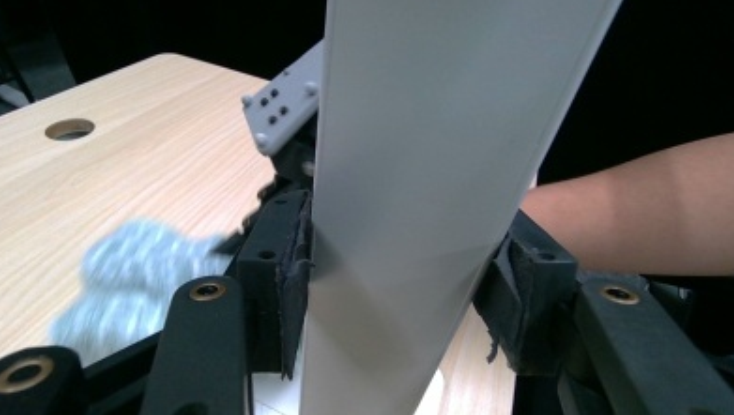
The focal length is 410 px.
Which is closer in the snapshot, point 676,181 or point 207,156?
point 676,181

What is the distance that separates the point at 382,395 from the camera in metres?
0.131

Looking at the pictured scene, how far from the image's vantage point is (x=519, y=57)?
0.063 metres

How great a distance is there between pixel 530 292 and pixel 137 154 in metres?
0.458

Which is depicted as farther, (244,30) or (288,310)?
(244,30)

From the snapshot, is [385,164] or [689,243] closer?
[385,164]

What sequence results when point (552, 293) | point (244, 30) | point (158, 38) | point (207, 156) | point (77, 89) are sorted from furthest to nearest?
point (158, 38) > point (244, 30) > point (77, 89) > point (207, 156) > point (552, 293)

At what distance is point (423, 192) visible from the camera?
0.079 meters

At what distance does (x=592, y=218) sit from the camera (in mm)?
277

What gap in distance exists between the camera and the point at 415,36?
0.063 meters

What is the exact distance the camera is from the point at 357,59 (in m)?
0.067

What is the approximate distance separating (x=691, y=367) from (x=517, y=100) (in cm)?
4.4

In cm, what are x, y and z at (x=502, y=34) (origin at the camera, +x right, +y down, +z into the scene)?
(2.0, -2.6, 6.2)

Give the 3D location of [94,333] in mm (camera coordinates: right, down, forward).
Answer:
(-180, 83, 262)

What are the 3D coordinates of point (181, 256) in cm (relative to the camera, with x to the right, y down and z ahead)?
(-14.0, 3.7, 30.2)

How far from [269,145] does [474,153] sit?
0.442 ft

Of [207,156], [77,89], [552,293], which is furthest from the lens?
[77,89]

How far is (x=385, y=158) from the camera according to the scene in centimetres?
7.6

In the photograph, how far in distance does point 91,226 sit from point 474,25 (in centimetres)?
38.8

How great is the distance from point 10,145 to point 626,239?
575 millimetres

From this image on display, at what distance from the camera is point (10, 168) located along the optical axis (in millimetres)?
390

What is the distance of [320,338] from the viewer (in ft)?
0.375
